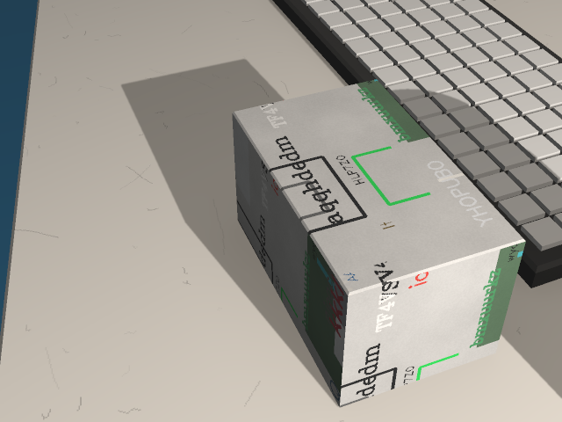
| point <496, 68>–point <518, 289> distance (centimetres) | 17 |
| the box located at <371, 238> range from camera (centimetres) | 30 |
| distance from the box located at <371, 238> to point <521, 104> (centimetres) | 20 |
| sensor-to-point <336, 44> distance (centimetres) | 52 |
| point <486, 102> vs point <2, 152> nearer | point <486, 102> |
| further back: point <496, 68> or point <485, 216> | point <496, 68> |
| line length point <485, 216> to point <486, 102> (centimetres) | 17 |
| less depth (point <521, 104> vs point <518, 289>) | point <518, 289> |
